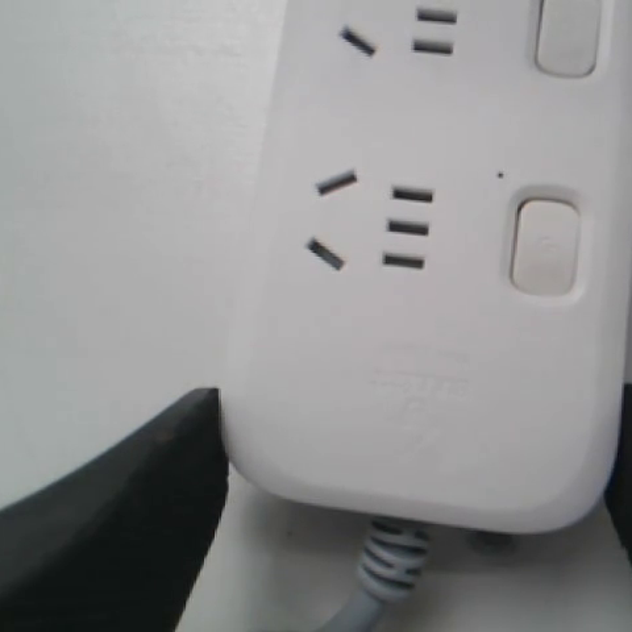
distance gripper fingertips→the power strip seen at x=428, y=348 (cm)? 2.6 centimeters
